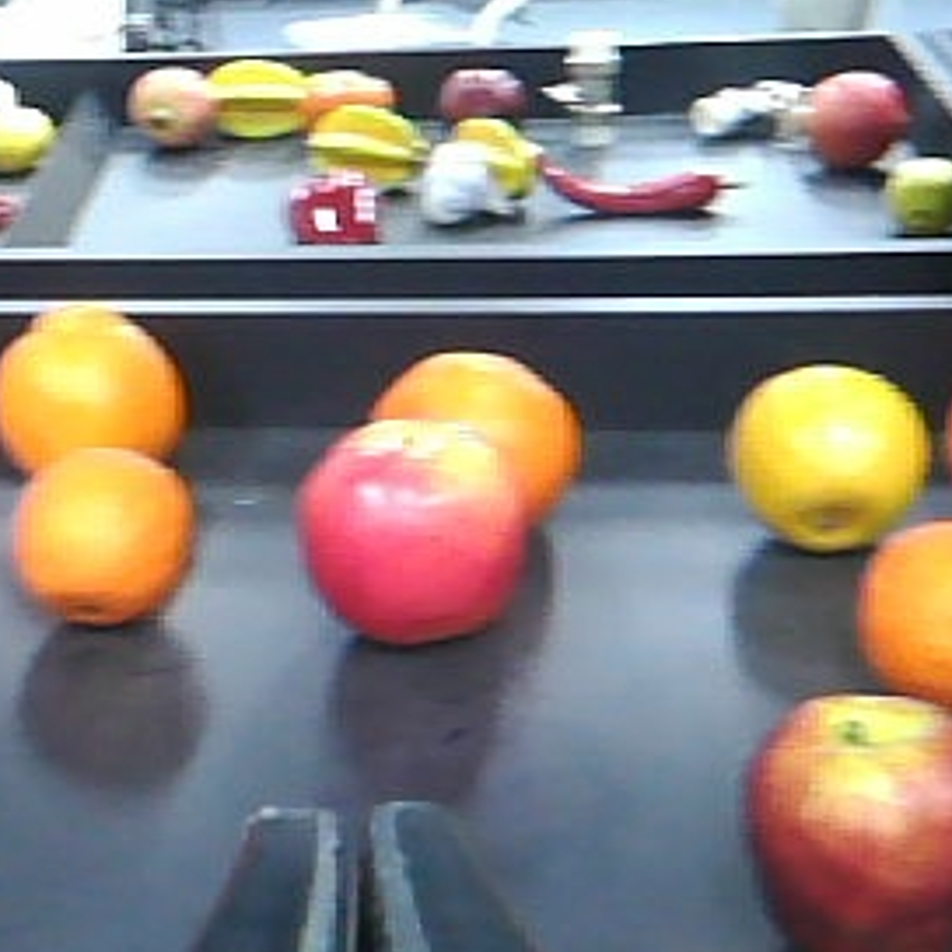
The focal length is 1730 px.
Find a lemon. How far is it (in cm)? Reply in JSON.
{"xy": [824, 439], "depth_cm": 76.0}
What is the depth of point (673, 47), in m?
1.649
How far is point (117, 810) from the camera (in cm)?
62.8
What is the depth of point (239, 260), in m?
1.056
